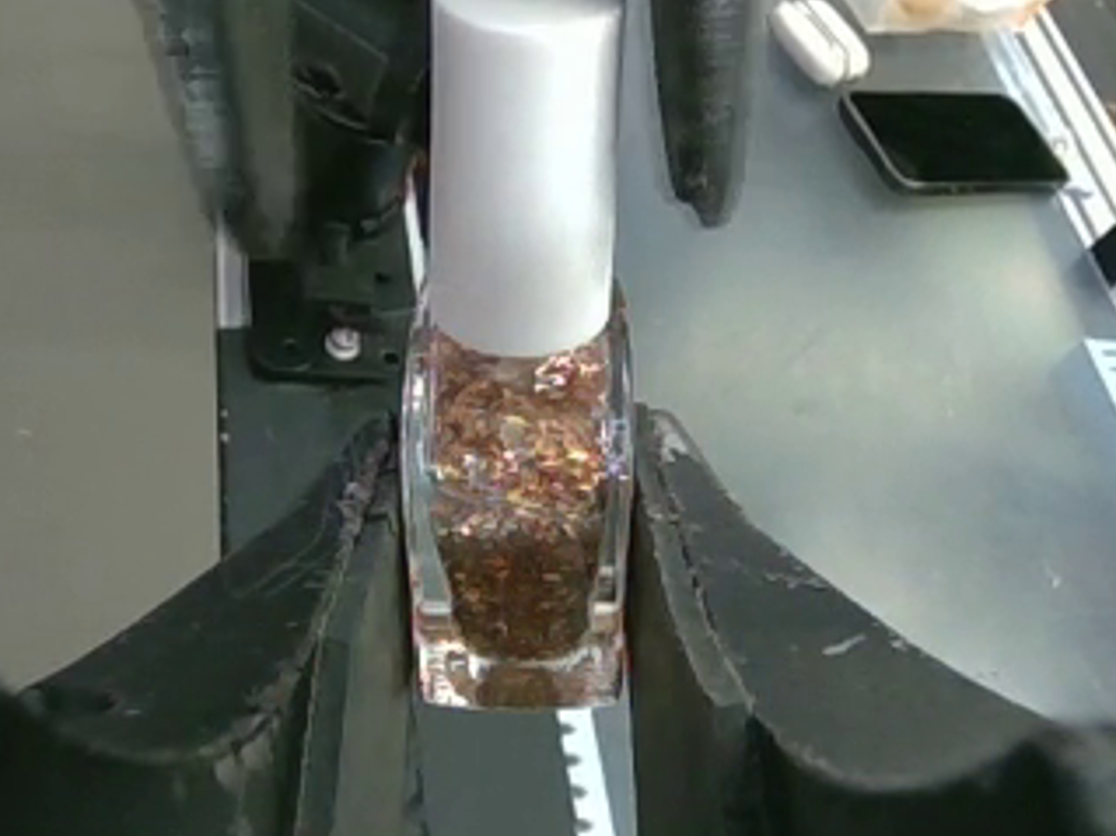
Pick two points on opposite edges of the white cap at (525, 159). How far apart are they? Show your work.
Physical span ≈ 1.5 cm
Endpoints: (433, 158), (615, 160)
Span in the image = √((615 - 433)² + (160 - 158)²) = 182 px
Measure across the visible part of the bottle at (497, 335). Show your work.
Physical span ≈ 1.9 cm
Endpoints: (414, 335), (624, 335)
Span in the image = 624 - 414 = 210 px
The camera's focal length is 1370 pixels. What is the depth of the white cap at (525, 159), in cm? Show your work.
Distance = focal length × physical span / span in the image = 1370 × 1.5 / 182 = 11.3 cm
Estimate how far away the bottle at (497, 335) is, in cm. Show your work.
Distance = focal length × physical span / span in the image = 1370 × 1.9 / 210 = 12.4 cm
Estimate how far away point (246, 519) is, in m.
0.480
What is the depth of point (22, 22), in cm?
58.8
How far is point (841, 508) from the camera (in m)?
0.593
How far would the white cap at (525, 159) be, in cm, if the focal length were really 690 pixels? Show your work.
Distance = focal length × physical span / span in the image = 690 × 1.5 / 182 = 5.7 cm
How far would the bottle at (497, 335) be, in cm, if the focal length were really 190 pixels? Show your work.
Distance = focal length × physical span / span in the image = 190 × 1.9 / 210 = 1.7 cm
